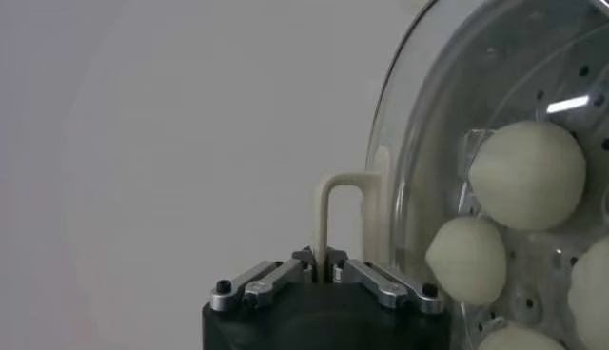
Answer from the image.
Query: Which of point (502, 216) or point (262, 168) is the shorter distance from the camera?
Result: Point (502, 216).
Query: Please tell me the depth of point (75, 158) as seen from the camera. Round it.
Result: 53 cm.
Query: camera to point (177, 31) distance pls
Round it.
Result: 54 cm.
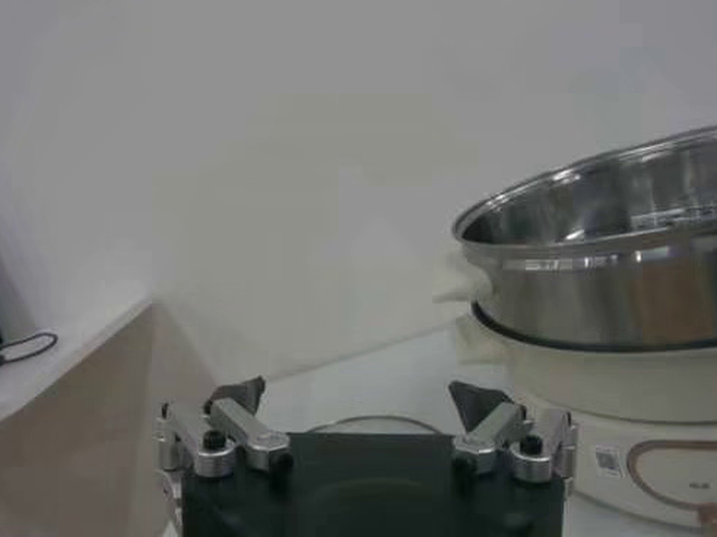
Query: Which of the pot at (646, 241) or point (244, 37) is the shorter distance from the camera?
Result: The pot at (646, 241).
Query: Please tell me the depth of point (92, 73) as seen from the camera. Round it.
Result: 69 cm.
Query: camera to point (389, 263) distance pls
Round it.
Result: 75 cm.
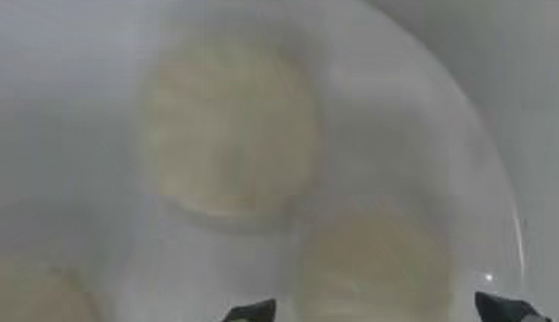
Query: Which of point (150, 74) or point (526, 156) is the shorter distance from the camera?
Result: Point (150, 74).
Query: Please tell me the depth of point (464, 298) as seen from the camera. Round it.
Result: 25 cm.
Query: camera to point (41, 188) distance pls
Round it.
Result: 22 cm.
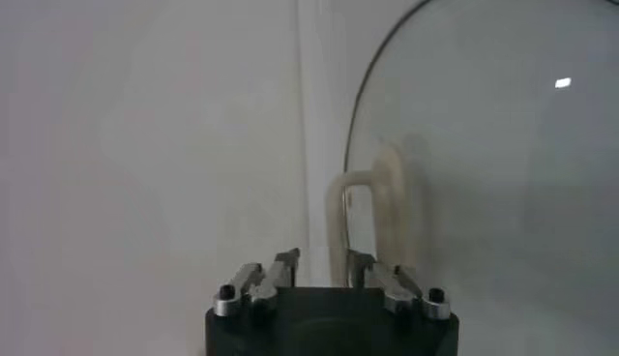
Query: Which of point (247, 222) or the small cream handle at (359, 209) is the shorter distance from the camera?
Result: The small cream handle at (359, 209).
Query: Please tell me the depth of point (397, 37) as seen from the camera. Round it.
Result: 23 cm.
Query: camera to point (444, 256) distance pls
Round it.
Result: 20 cm.
